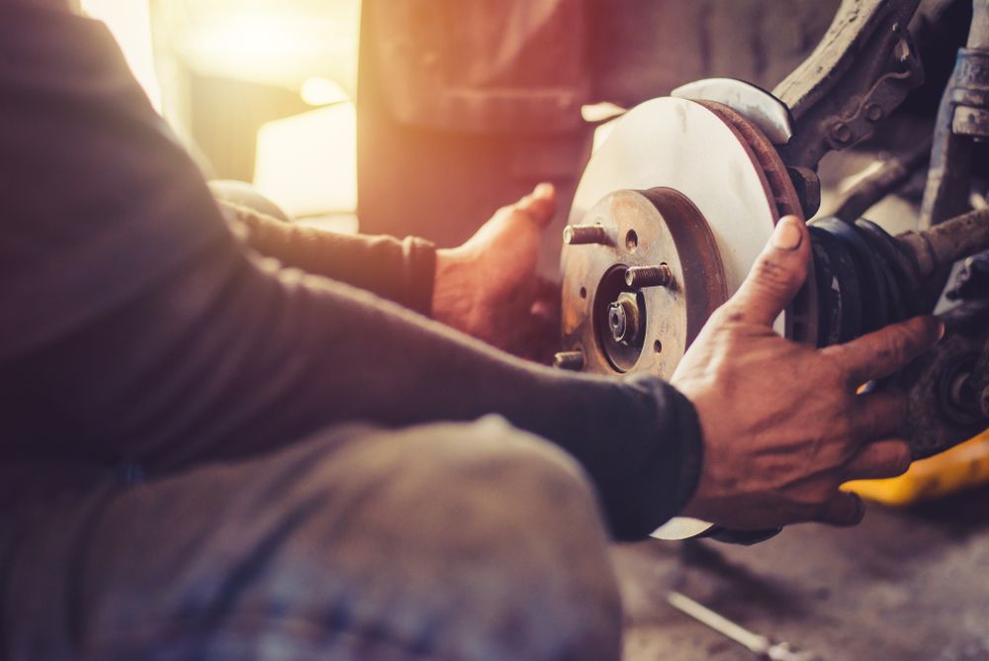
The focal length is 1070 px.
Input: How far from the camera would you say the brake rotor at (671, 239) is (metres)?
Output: 0.646 m
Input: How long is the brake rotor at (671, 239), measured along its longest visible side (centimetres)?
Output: 27.0 cm
